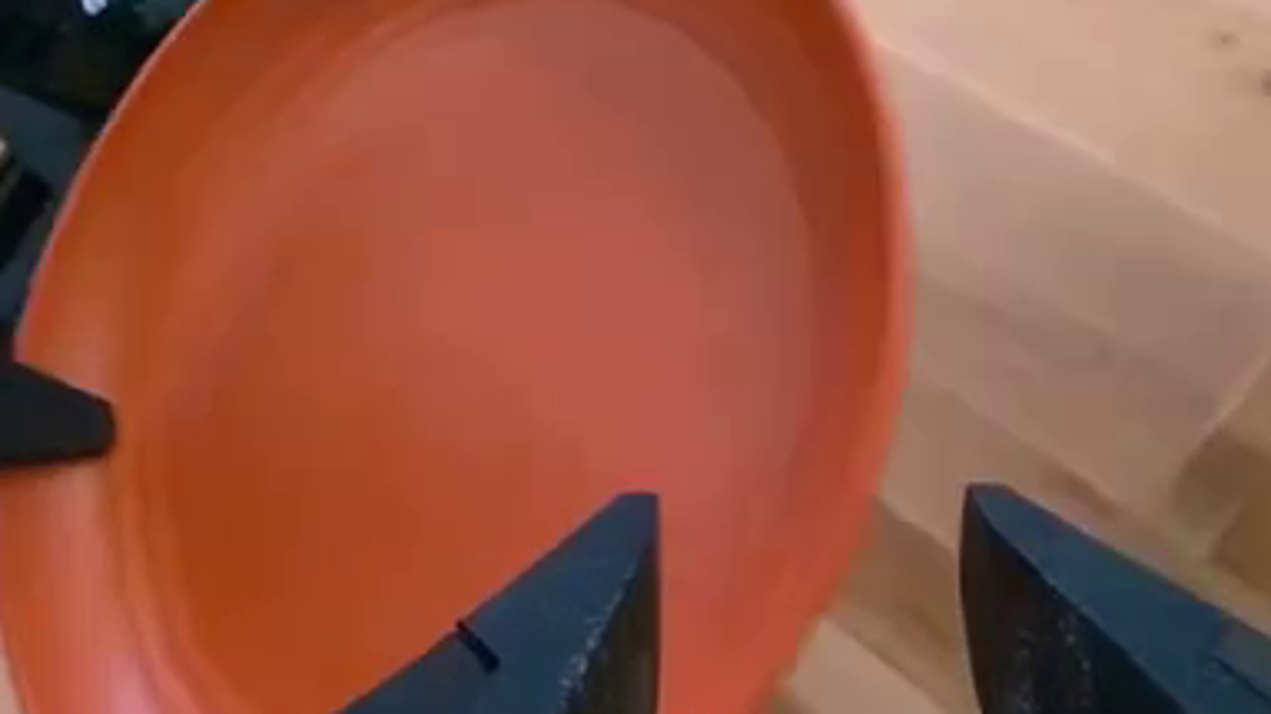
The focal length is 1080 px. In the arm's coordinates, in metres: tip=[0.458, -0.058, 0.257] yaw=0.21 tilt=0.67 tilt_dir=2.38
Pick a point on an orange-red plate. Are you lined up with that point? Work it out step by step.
Orange-red plate: at (472, 280)
Spot straight below the gripper: (1074, 542)
Gap right in the image ≈ -0.089 m
Gap up in the image ≈ 0.049 m
Image right, in the arm's axes = (cos(yaw), sin(yaw)) = (cos(0.21), sin(0.21)) = (0.978, 0.208)
Image up, in the arm's axes = (-sin(yaw), cos(yaw)) = (-0.208, 0.978)
Move = gap right × image right + gap up × image up = -0.089 × (0.978, 0.208) + 0.049 × (-0.208, 0.978) = (-0.097, 0.029) m
New position = tip + move = (0.458, -0.058) + (-0.097, 0.029) = (0.361, -0.029) m
Distance to move = √((-0.097)² + 0.029²) = 0.101 m
Lined up (within 0.02 m)? 0.101 ≥ 0.02, so no
